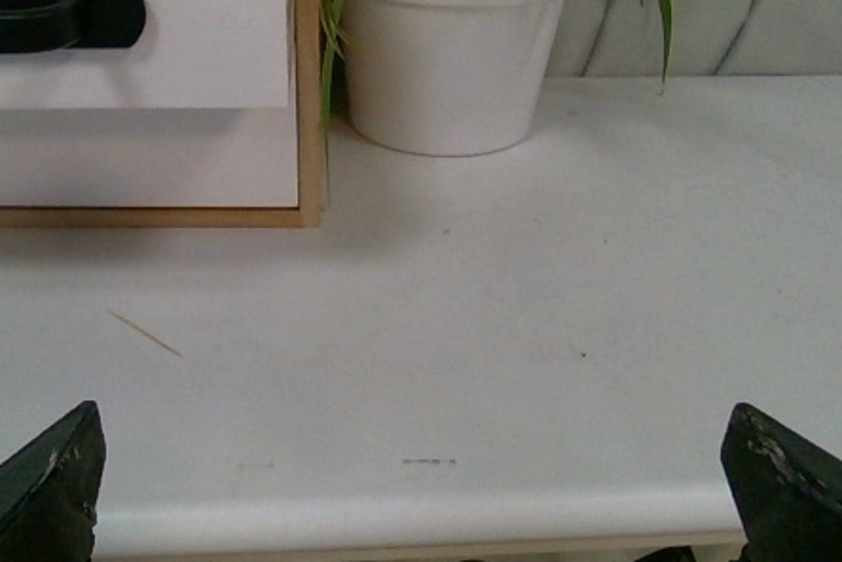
I need the approach-axis distance from the fingertips to the thin splinter @ (146, 335). In inches, please.
About 8.6 inches.
How far across, left or right, is the thin splinter @ (146, 335) from the jaws (inches)?
Left: 3.9 inches.
